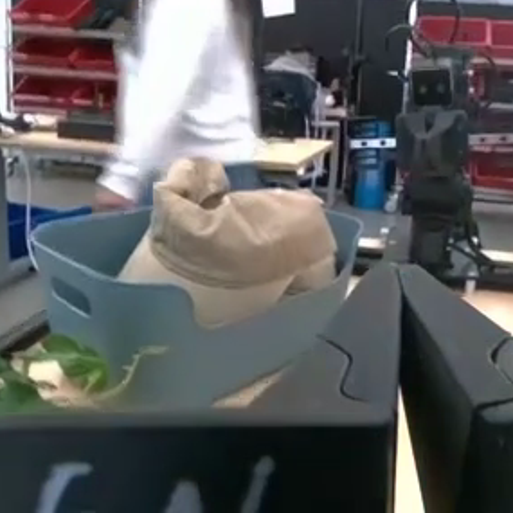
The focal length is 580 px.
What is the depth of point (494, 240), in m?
3.918
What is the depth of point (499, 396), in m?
0.060
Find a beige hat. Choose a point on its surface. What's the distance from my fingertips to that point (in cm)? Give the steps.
Where the fingertips would meet: pixel (399, 296), depth ≈ 11.0 cm
Beige hat: pixel (238, 245), depth ≈ 45.3 cm
Forward = object depth - fingertip depth = 45.3 - 11.0 = 34.3 cm
Right of the fingertips ≈ -9.3 cm
Down from the fingertips ≈ 2.0 cm
Straight-line distance = √(forward² + right² + down²) = √(34.3² + (-9.3)² + 2.0²) = 35.6 cm
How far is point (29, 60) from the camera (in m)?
5.200
